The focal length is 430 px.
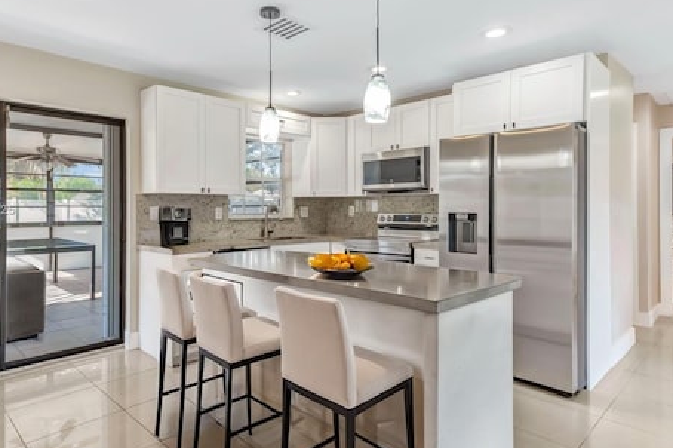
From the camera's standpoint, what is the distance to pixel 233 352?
2035 millimetres

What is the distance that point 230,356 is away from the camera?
2034mm

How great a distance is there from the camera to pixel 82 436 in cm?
241

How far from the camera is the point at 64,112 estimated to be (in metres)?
3.40

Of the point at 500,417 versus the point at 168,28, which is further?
the point at 168,28

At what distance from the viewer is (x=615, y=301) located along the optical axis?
390cm

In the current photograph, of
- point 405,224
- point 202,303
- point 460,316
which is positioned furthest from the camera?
point 405,224

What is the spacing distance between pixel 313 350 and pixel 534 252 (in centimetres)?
224

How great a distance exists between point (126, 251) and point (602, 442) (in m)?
3.78

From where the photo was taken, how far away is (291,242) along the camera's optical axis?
14.9ft

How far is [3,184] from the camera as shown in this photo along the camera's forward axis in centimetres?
318

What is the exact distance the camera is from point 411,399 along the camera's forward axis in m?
1.80

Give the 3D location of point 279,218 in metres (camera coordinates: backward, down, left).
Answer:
(-5.31, -0.07, 0.73)

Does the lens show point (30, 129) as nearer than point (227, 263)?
No

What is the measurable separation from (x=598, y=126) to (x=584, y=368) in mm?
1808

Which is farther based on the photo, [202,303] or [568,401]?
[568,401]

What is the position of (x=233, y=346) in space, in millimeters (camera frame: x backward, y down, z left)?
(-2028, 583, 499)

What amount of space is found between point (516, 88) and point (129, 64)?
3230 millimetres

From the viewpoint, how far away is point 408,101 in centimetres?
492

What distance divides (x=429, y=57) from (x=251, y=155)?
2.38 m

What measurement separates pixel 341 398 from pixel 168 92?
124 inches

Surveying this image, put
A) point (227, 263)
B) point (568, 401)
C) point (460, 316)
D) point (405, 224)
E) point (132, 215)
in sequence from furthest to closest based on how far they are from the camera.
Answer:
point (405, 224) → point (132, 215) → point (568, 401) → point (227, 263) → point (460, 316)

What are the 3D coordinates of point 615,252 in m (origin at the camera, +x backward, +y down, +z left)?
(-3.88, 0.24, -2.36)
